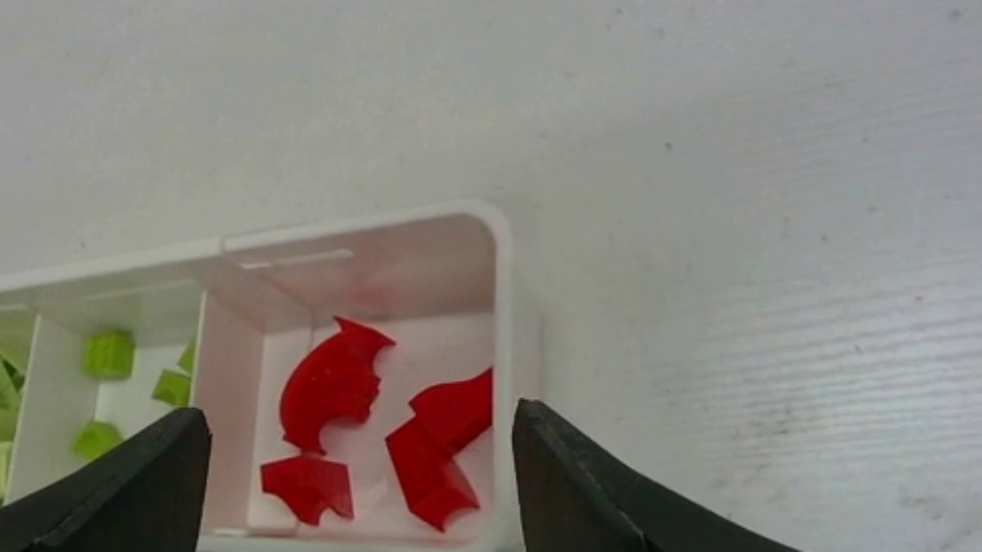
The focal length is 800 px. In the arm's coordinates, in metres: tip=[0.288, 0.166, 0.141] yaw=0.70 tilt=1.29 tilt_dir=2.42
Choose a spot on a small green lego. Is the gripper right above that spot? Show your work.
Small green lego: pixel (109, 352)
Where the gripper would land: (552, 504)
Gap right in the image ~ -0.176 m
Gap up in the image ~ 0.074 m
Image right, in the arm's axes = (cos(yaw), sin(yaw)) = (cos(0.70), sin(0.70)) = (0.765, 0.644)
Image up, in the arm's axes = (-sin(yaw), cos(yaw)) = (-0.644, 0.765)
Move = gap right * image right + gap up * image up = -0.176 * (0.765, 0.644) + 0.074 * (-0.644, 0.765) = (-0.182, -0.057) m
New position = tip + move = (0.288, 0.166) + (-0.182, -0.057) = (0.106, 0.109) m
Distance to move = sqrt((-0.182)**2 + (-0.057)**2) = 0.191 m
Lined up (within 0.02 m)? 0.191 >= 0.02, so no
